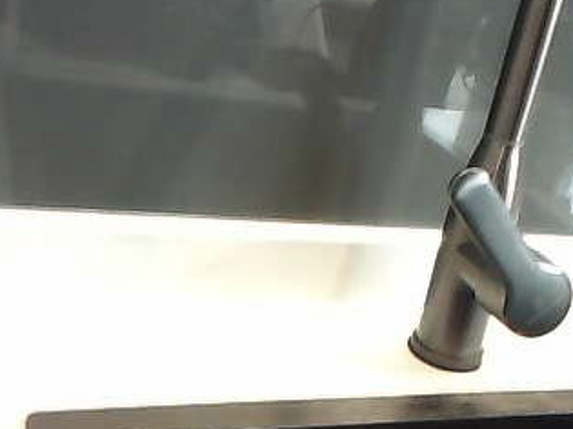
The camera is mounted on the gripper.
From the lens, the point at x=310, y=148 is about 529 millimetres away.
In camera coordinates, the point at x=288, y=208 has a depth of 540 millimetres.
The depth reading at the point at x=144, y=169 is 504 millimetres.
